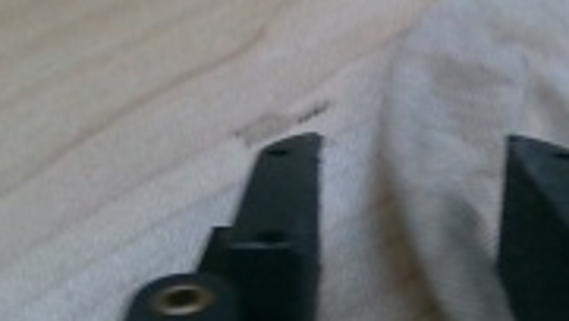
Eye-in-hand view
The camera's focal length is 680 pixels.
closer to viewer the spot at pixel column 539, row 133 vs the spot at pixel column 303, row 294 = spot at pixel column 303, row 294
front-most of the spot at pixel column 520, row 240, the spot at pixel column 199, row 190 = spot at pixel column 520, row 240
the spot at pixel column 42, row 77 camera distance (metres) = 0.13
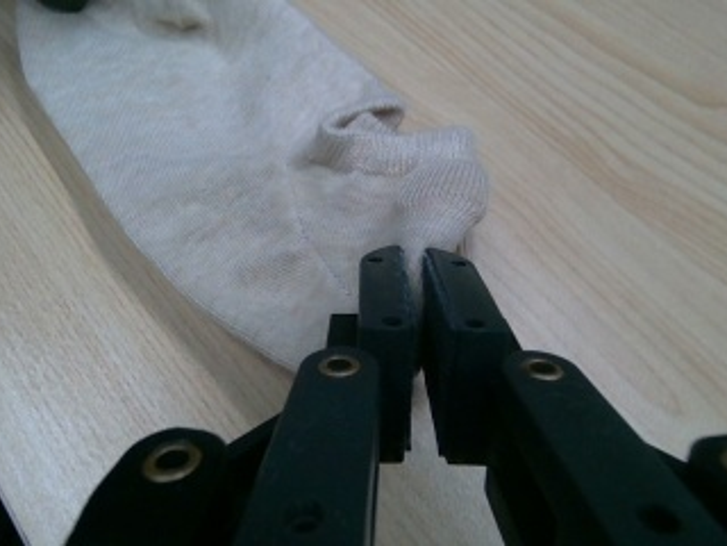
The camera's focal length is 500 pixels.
closer to viewer the spot at pixel column 521, row 242 vs the spot at pixel column 375, row 169 = spot at pixel column 375, row 169
front-most of the spot at pixel column 298, row 299, the spot at pixel column 7, row 258 = spot at pixel column 298, row 299
the spot at pixel column 371, row 83 camera distance (metres) = 0.15
